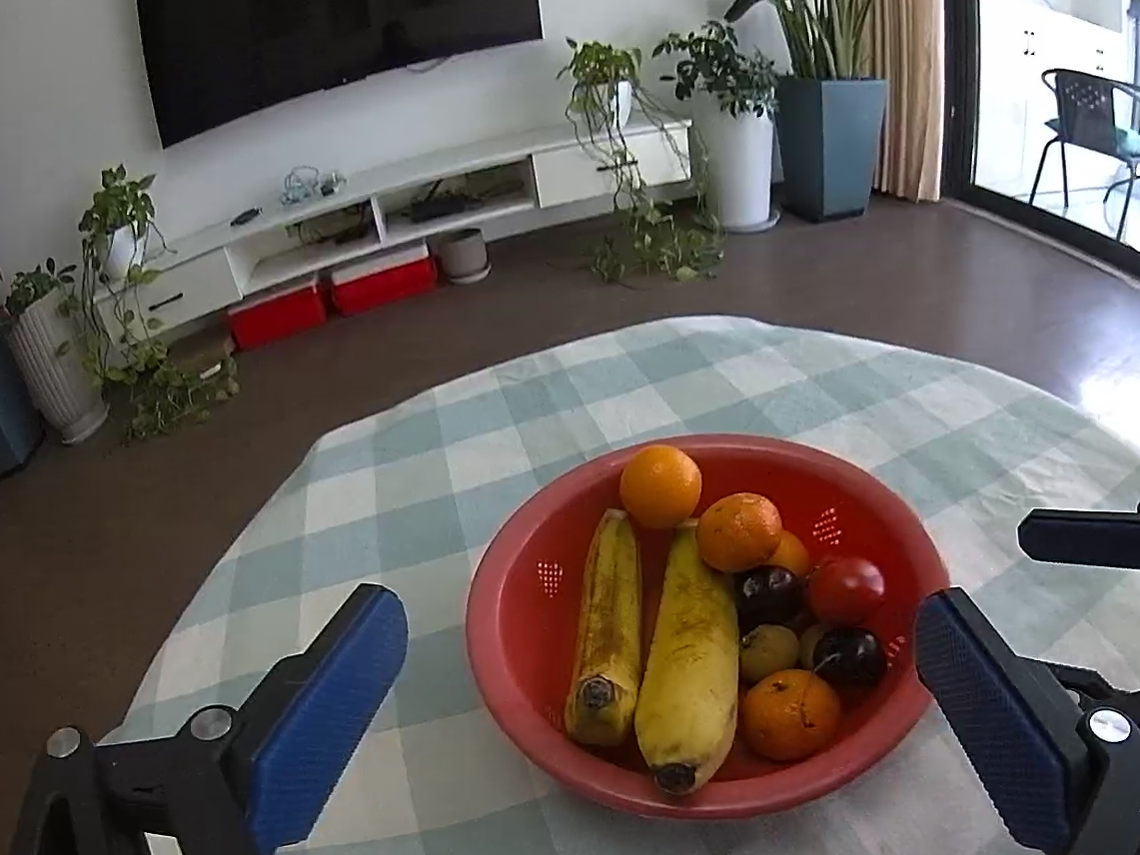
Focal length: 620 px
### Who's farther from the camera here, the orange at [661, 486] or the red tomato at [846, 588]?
the orange

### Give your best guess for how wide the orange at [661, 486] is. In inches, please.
1.5 in

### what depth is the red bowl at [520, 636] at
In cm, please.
24.0 cm

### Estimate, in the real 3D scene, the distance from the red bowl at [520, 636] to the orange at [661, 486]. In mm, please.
92 mm

